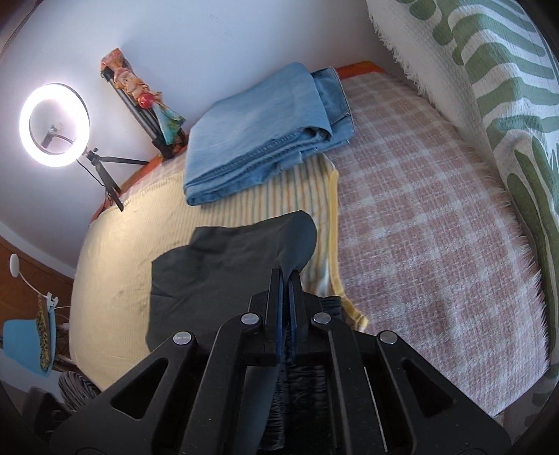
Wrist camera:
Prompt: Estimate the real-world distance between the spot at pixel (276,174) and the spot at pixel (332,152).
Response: 83mm

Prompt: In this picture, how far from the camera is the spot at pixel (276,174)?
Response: 276mm

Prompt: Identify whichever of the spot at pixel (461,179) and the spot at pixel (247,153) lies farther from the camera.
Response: The spot at pixel (247,153)

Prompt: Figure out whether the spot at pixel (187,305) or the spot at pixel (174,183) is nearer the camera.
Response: The spot at pixel (187,305)

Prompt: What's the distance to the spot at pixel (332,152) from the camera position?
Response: 279mm

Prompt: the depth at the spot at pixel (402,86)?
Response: 290mm

